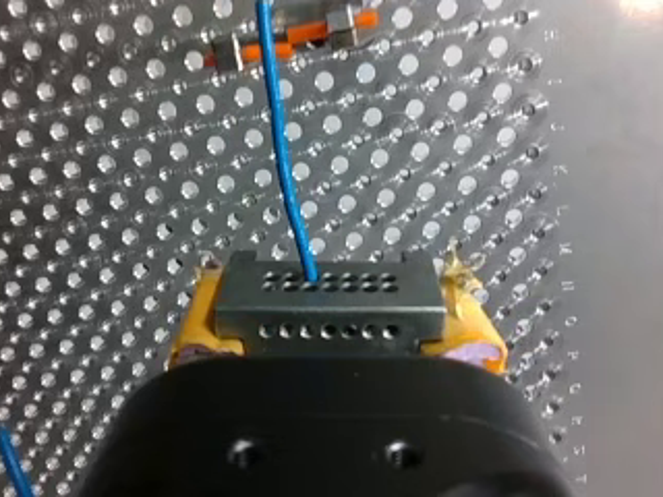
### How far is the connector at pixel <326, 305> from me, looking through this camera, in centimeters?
approximately 11.6 cm

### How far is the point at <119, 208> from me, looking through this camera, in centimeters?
approximately 33.3 cm

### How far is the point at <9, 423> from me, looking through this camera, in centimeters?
approximately 39.3 cm

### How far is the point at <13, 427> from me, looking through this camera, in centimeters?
approximately 39.4 cm

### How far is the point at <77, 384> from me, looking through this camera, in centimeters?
approximately 37.6 cm

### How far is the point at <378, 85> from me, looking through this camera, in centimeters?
approximately 29.3 cm

